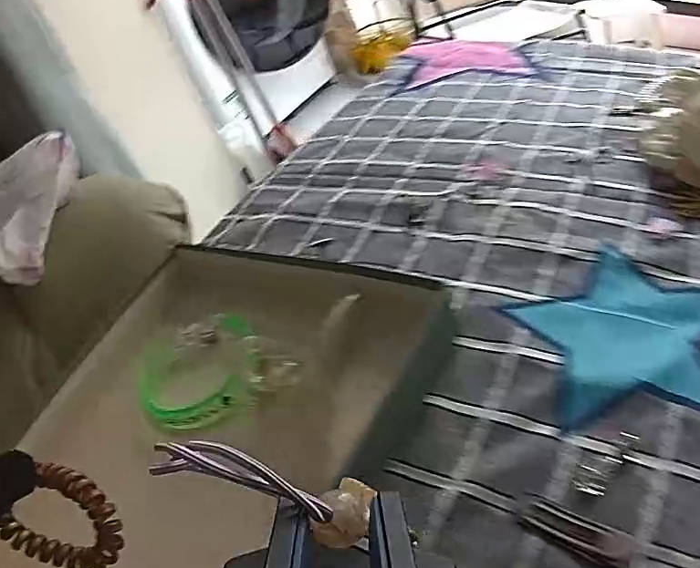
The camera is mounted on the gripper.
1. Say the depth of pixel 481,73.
53.2 centimeters.
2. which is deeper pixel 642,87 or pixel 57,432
Pixel 642,87.
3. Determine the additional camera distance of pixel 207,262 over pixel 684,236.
7.5 centimeters.
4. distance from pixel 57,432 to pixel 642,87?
54.1 centimeters.
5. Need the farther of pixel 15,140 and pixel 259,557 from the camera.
Pixel 15,140.
